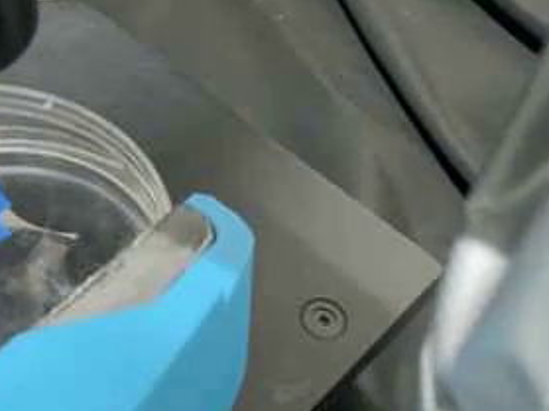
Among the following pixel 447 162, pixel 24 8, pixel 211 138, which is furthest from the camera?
pixel 447 162

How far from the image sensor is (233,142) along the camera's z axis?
27.4 cm

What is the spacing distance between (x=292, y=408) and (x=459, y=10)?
0.486 metres

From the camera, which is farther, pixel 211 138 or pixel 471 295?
pixel 211 138

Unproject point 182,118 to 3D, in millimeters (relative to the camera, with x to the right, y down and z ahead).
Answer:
(-30, -28, 278)

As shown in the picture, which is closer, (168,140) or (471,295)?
(471,295)

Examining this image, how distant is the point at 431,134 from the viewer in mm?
542

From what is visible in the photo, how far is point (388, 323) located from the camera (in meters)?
0.238

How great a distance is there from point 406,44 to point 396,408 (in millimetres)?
278

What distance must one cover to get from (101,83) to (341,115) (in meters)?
0.282

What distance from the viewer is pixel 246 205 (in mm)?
259

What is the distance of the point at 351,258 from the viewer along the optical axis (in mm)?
251

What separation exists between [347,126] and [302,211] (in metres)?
0.288

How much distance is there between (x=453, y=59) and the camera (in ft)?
1.980

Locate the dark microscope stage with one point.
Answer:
[250,207]

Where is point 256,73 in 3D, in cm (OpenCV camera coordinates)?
(-1.2, -8.9, 57.1)

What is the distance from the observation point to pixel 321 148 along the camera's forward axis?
0.526m

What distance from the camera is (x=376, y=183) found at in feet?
1.676
